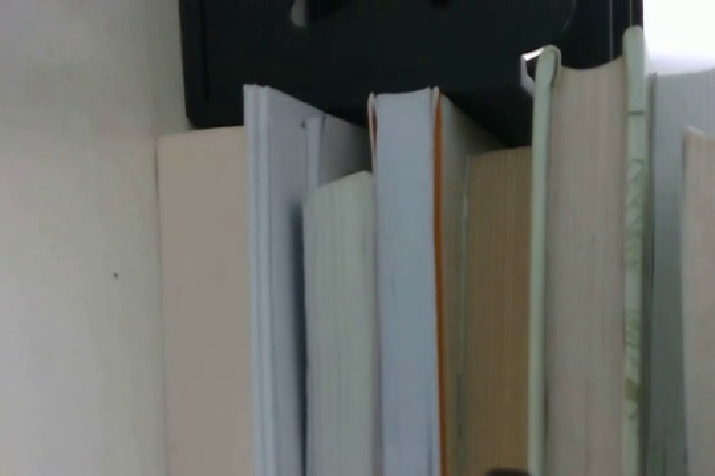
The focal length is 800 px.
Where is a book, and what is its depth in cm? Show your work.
Pixel: (592, 118)
Opposite edges: (534, 330), (647, 332)
Apparent span = sqrt((647 - 534)^2 + (332 - 330)^2) = 113 px
Actual span: about 2.2 cm
Depth = focal length * actual span / apparent span = 800 * 2.2 / 113 = 15.6 cm
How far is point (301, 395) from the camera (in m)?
0.19
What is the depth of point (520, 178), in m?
0.18
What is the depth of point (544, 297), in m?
0.17
